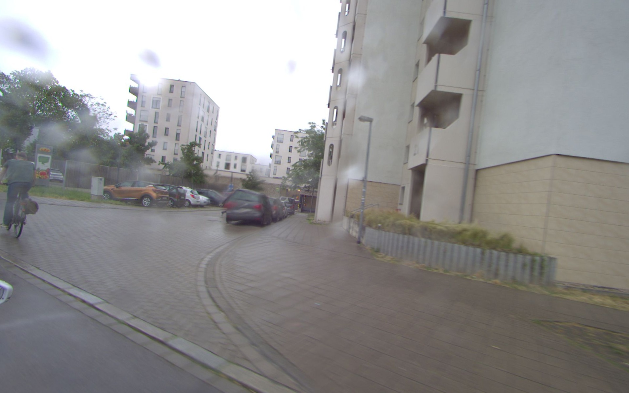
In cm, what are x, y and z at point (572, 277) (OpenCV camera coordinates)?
(644, 173, 810)

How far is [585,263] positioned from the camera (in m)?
8.10

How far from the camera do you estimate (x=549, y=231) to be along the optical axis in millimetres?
8100

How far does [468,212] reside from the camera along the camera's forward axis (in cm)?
1187

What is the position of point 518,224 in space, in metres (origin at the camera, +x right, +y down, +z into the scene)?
(5.80, 0.53, 9.27)

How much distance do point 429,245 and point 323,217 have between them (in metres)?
14.6

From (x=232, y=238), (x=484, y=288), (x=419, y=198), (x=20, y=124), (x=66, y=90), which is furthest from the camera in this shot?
(x=66, y=90)

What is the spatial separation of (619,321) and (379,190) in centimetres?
1641

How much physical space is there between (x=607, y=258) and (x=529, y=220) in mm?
1851

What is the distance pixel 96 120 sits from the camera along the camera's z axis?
1734 inches

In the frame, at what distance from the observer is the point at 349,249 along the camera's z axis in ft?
34.6

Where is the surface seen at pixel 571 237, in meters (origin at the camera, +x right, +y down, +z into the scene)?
(6.39, 0.78, 8.09)

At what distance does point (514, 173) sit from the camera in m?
9.72

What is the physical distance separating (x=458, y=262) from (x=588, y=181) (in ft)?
12.2

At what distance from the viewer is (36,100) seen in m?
62.6

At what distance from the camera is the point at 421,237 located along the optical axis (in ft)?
30.1

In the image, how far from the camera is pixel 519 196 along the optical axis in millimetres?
9359

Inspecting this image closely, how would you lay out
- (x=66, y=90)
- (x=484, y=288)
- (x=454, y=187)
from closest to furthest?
(x=484, y=288), (x=454, y=187), (x=66, y=90)

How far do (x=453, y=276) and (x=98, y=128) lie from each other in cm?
5114

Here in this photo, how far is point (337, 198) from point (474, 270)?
45.4 feet

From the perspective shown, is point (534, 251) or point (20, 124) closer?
point (534, 251)

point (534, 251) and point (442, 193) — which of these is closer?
point (534, 251)

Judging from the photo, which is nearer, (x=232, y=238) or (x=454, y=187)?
(x=232, y=238)
